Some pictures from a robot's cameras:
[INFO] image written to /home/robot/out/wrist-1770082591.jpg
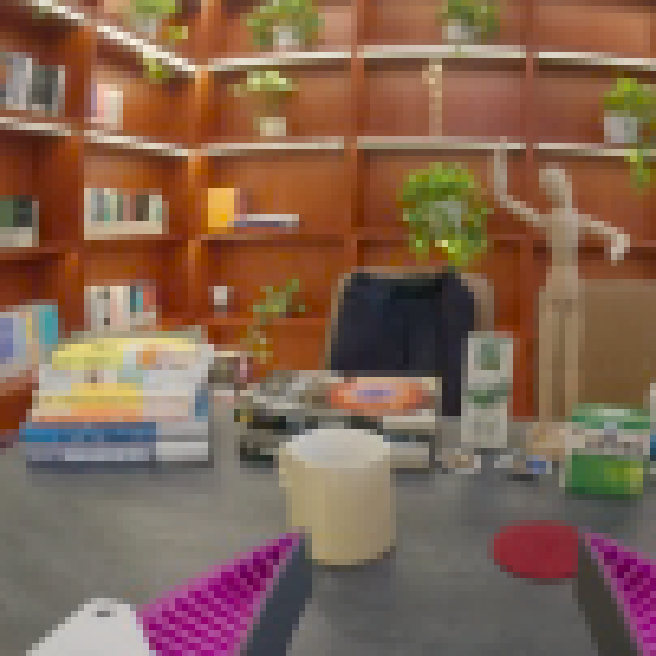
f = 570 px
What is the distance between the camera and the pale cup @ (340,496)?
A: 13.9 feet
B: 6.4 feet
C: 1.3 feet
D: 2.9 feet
C

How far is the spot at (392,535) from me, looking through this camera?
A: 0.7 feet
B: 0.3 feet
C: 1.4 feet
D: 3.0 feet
C

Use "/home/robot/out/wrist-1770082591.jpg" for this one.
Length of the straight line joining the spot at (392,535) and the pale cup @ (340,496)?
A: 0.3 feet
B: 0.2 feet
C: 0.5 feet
B

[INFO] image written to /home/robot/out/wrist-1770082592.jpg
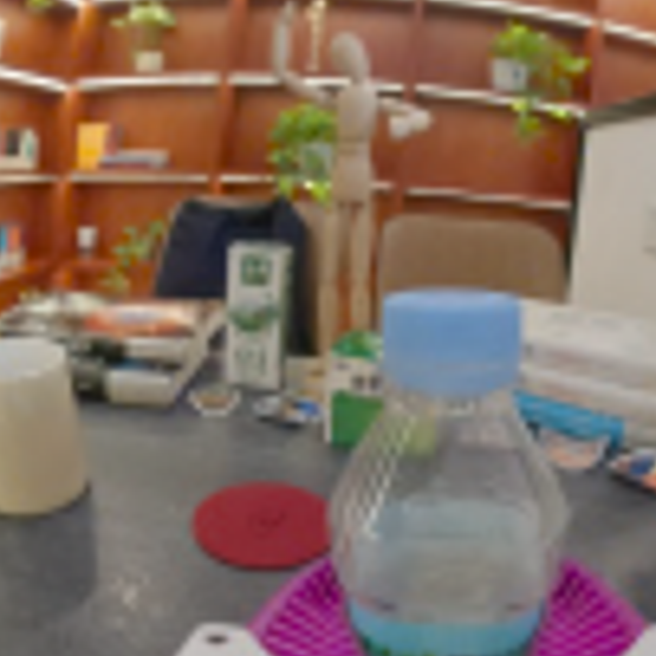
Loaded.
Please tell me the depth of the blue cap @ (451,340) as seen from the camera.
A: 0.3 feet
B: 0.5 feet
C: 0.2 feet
A

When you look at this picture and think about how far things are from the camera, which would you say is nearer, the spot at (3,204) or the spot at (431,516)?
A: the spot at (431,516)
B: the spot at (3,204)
A

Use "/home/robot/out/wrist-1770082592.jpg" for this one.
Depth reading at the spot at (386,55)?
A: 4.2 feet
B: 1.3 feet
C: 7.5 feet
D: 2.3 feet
C

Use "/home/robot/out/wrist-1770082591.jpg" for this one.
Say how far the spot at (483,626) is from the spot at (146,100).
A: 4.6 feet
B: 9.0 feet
B

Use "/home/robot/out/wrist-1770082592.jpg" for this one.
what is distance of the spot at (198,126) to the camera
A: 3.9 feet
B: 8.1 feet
B

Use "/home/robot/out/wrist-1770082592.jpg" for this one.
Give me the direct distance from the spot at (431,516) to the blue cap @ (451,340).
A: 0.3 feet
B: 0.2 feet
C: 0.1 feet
C

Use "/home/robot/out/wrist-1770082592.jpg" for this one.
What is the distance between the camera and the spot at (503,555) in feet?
0.3 feet

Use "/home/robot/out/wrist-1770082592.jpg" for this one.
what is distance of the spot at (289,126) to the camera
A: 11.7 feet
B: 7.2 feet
B

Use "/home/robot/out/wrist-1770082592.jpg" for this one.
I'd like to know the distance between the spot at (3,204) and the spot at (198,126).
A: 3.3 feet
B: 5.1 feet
A

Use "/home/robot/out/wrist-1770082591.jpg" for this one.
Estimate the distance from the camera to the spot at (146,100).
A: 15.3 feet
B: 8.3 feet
B

